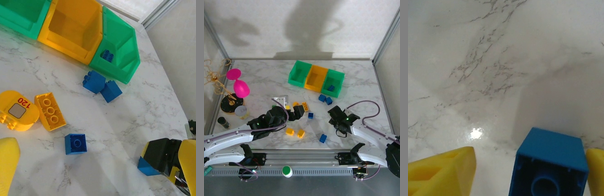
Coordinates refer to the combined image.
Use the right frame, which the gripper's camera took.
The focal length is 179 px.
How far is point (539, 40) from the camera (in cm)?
11.4
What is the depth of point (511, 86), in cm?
12.1
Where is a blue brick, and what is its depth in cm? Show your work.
Location: (550, 166)
Opposite edges: (515, 160), (587, 174)
Size in the image = sqrt((587 - 515)^2 + (174 - 160)^2) = 73 px
Real size ≈ 3.2 cm
Distance = focal length * real size / size in the image = 179 * 3.2 / 73 = 7.8 cm
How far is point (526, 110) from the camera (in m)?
0.120
